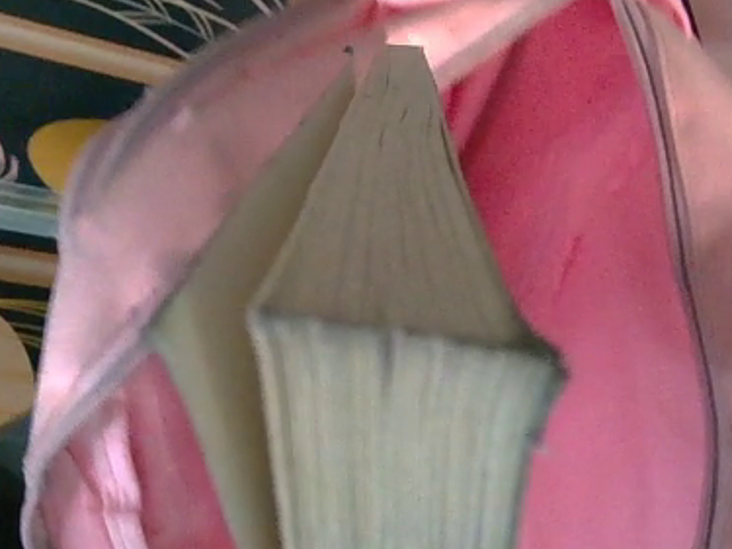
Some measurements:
the bag located at (x=592, y=247) or the book located at (x=385, y=442) nearer camera = the book
the point at (x=172, y=65) or the point at (x=18, y=299) nearer camera = the point at (x=172, y=65)
the point at (x=75, y=2) or the point at (x=713, y=215) nearer camera = the point at (x=713, y=215)
the point at (x=135, y=512) or the point at (x=129, y=227) nearer camera = the point at (x=129, y=227)
the point at (x=141, y=73) depth value = 0.775 m
the book located at (x=385, y=442) to the bag located at (x=592, y=247) straight line = 0.308 m
